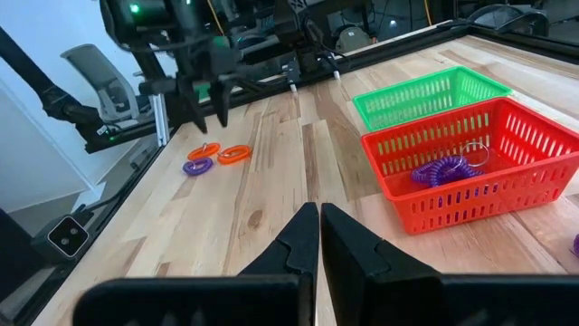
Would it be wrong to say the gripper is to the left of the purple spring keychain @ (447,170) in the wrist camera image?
No

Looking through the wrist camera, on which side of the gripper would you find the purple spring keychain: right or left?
Right

